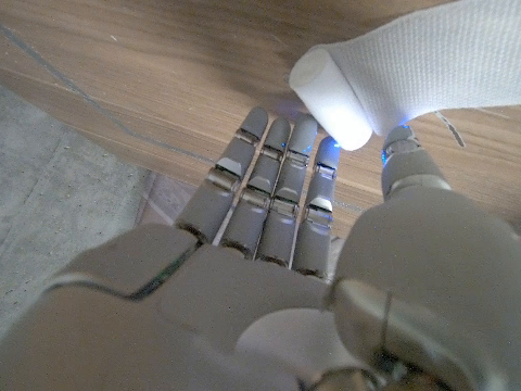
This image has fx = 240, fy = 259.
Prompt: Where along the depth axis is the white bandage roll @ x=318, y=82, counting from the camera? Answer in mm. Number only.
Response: 116

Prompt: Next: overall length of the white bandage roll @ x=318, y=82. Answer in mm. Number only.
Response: 56

